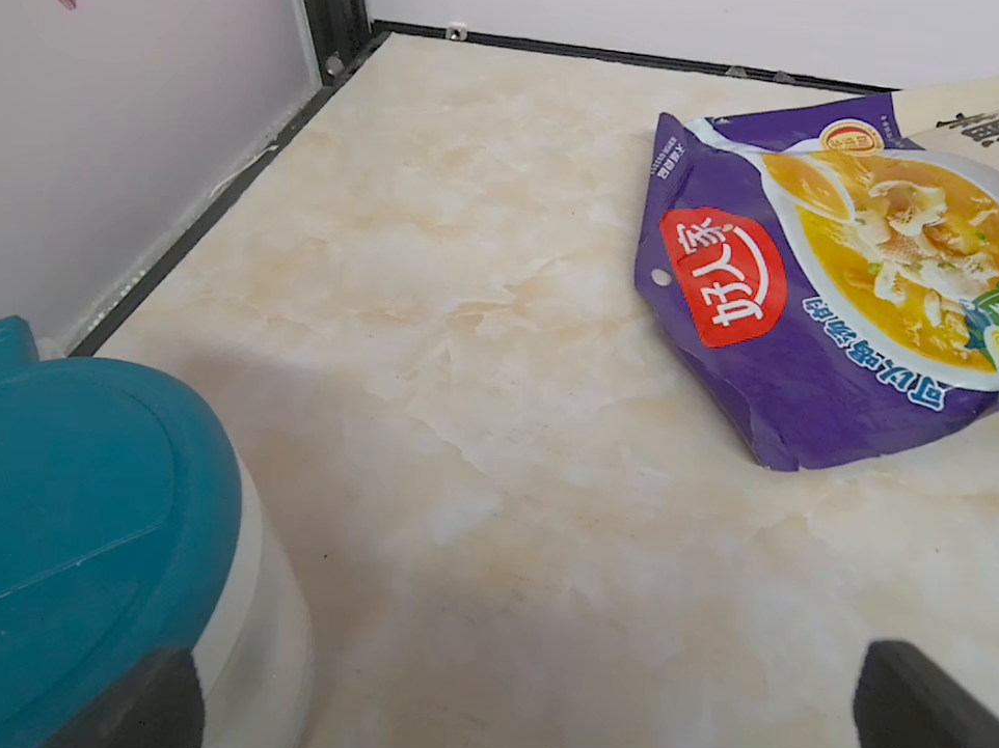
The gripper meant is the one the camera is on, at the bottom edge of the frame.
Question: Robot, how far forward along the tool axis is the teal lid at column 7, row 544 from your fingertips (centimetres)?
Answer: About 3.0 centimetres

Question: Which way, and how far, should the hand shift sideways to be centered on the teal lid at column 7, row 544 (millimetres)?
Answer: Left 88 millimetres

